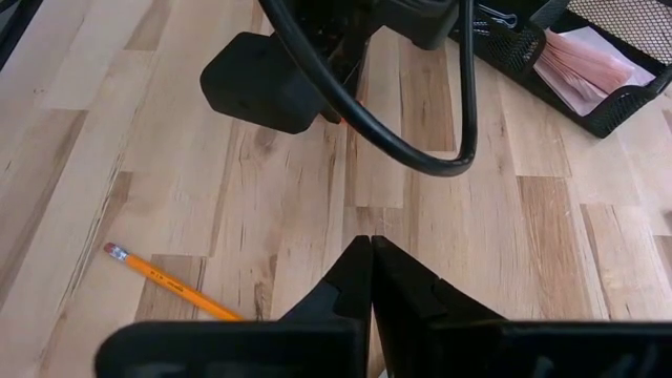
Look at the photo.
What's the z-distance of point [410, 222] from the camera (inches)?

Somewhere near 9.7 in.

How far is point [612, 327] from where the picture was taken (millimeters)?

Depth: 35 mm.

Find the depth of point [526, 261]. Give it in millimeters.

The depth is 234 mm.

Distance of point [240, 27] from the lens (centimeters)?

Approximately 32.2 cm.

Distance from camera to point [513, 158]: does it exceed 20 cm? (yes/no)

yes

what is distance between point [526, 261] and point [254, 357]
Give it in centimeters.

Around 24.3 cm, point to point.

